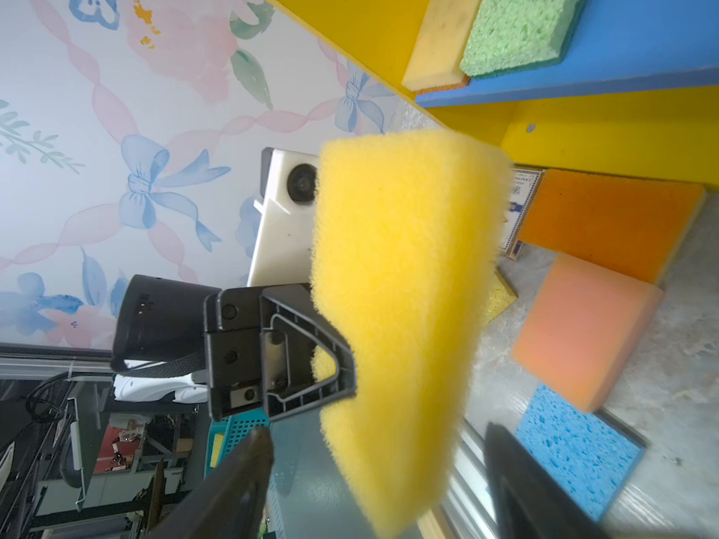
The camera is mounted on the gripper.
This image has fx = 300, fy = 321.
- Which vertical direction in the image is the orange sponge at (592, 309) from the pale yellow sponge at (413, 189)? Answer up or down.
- Down.
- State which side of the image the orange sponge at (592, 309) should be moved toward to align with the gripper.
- Left.
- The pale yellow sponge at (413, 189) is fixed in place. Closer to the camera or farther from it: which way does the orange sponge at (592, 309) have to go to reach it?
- Closer.
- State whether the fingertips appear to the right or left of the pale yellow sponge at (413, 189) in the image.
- Left.
